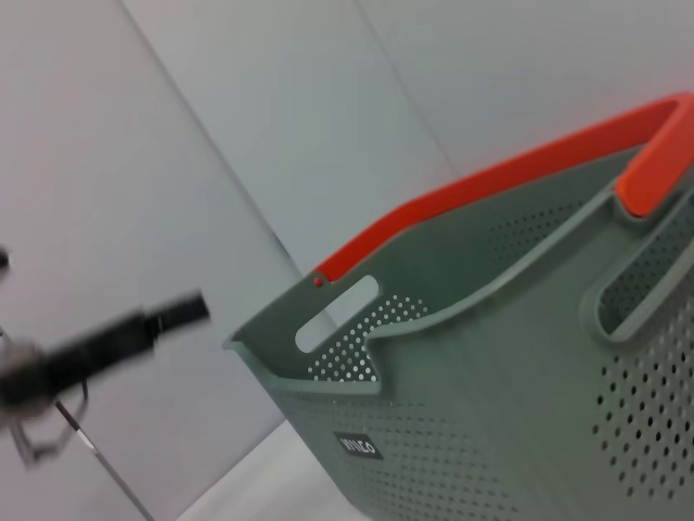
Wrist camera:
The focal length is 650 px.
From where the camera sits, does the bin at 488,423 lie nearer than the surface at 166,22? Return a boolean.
true
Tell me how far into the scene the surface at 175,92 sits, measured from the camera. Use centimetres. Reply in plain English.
From the lens, the surface at 175,92 is about 93.5 cm away.
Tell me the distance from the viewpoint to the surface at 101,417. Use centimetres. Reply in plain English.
Relative to the camera, the surface at 101,417 sits at a depth of 85.1 cm.
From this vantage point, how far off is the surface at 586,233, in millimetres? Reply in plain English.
From the lens, the surface at 586,233 is about 317 mm away.
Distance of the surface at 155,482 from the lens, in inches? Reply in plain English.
In camera coordinates, the surface at 155,482 has a depth of 34.2 in.
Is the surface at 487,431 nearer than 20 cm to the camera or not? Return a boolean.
false
